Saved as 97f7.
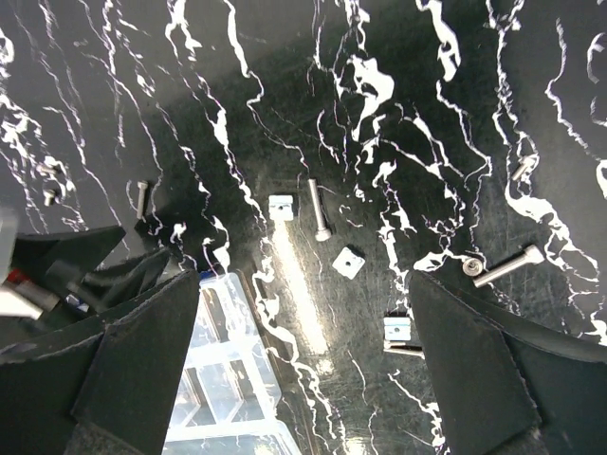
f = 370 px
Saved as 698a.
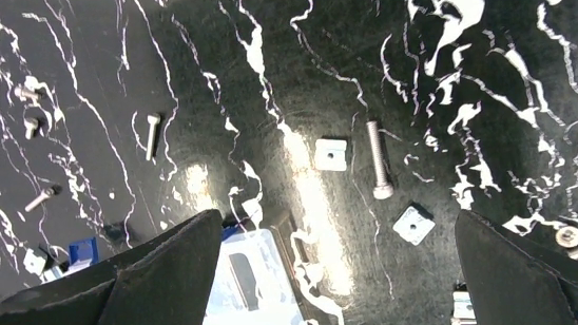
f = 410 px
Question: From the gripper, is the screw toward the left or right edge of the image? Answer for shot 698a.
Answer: right

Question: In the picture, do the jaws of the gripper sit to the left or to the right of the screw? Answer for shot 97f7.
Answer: left

